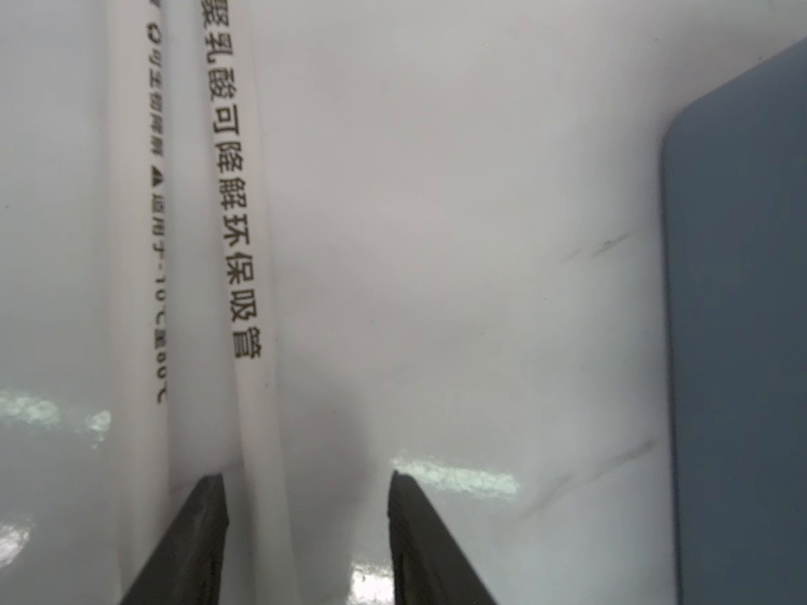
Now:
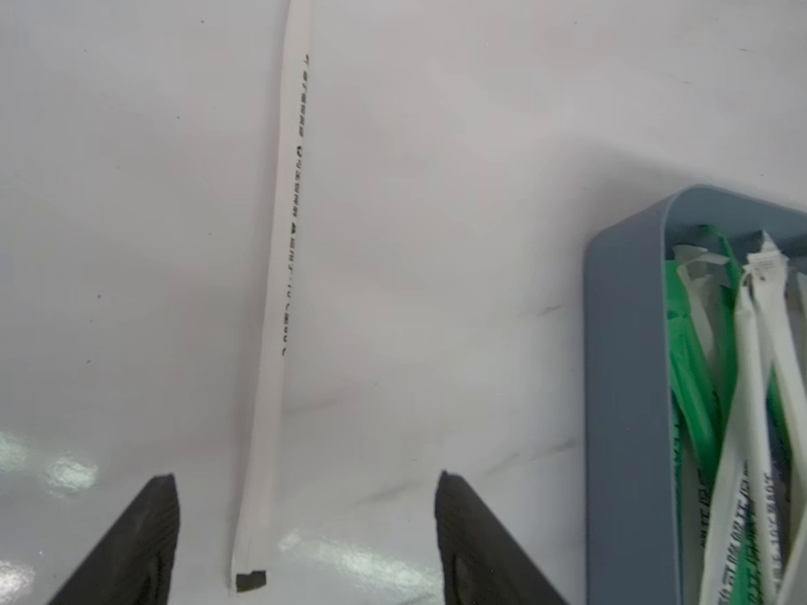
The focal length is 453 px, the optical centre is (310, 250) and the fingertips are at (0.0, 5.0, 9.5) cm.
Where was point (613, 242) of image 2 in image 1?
[728, 106]
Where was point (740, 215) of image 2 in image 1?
out of view
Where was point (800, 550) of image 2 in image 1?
out of view
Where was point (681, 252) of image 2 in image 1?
out of view
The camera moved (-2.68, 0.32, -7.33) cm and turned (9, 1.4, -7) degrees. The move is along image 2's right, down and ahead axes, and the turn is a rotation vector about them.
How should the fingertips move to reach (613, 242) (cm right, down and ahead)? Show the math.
In image 1: (728, 106)
Lens distortion: small
Without the rotation = (728, 106) rotated by (-9, -1.4, 7) degrees = (706, 231)
Shift in x = 706 - 613 = 93 px
Pixels from centre = 706 - 310 = 396 px
Depth = (focal length * move right - pixels from centre * move ahead) / shift = (453 * (-2.68) - 396 * (-7.33)) / 93 = (-1214.04 - (-2902.68)) / 93 = 1688.64 / 93 = 18.2 cm
Right of the camera = (x - centre x) * depth / focal length = (613 - 310) * 18.2 / 453 = 12.2 cm
Down from the camera = (y - centre y) * depth / focal length = (242 - 250) * 18.2 / 453 = -0.3 cm
From the fingertips = (right, down, depth) - fingertips = (12.2, -0.3, 18.2) - (0.0, 5.0, 9.5) = (12.2, -5.3, 8.7) cm
Would closing now pinch that exact spot? no
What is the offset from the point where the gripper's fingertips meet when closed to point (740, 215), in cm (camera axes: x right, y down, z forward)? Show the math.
In image 1: out of view, so can't triangulate
Estimated depth: about 19.2 cm
Right of the camera = (x - centre x) * depth / focal length = (740 - 310) * 19.2 / 453 = 18.2 cm
Down from the camera = (y - centre y) * depth / focal length = (215 - 250) * 19.2 / 453 = -1.5 cm
From the fingertips = (right, down, depth) - fingertips = (18.2, -1.5, 19.2) - (0.0, 5.0, 9.5) = (18.2, -6.5, 9.7) cm
Would closing now pinch that exact spot? no
